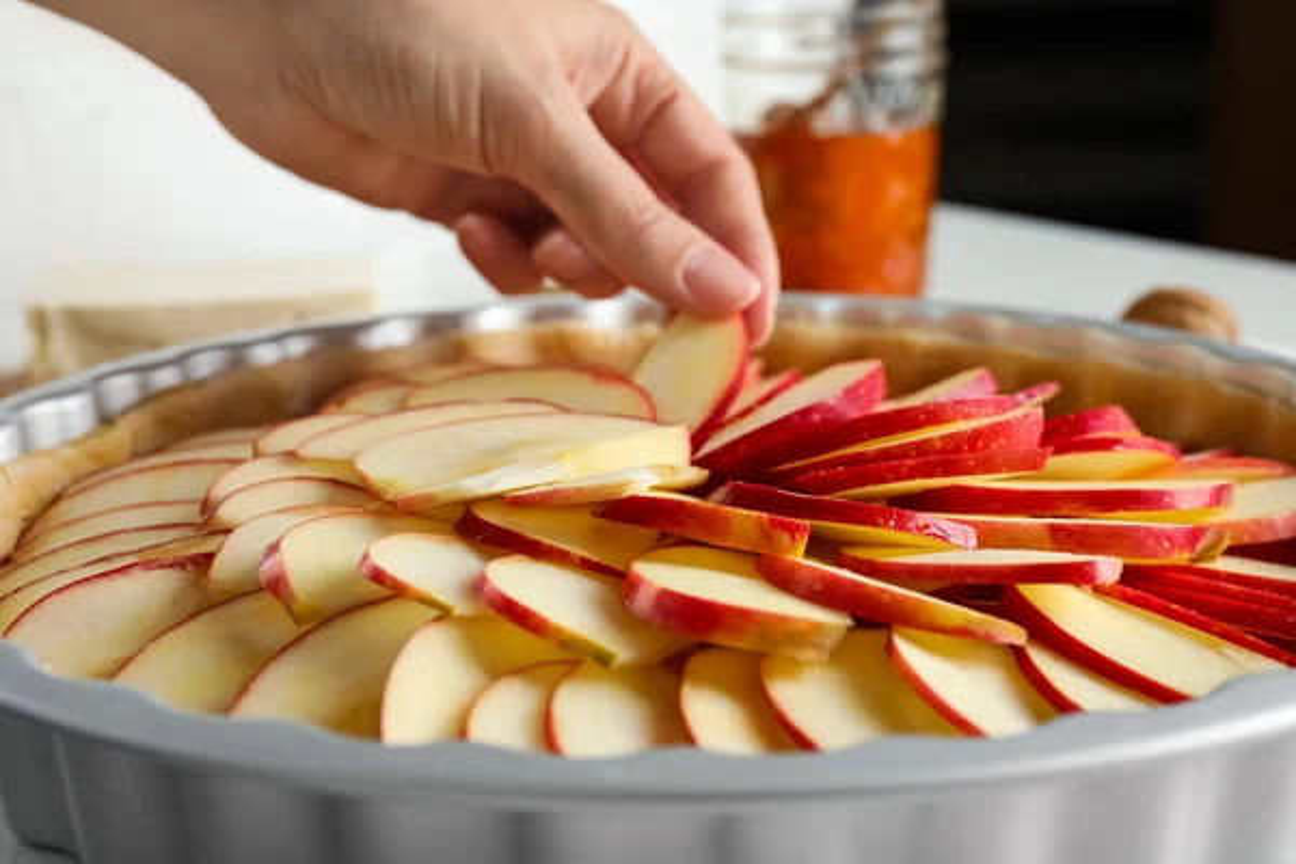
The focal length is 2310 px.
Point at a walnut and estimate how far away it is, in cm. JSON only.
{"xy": [1184, 312], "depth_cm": 74.9}
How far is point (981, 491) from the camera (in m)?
0.58
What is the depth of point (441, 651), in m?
0.52
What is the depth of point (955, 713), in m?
0.50
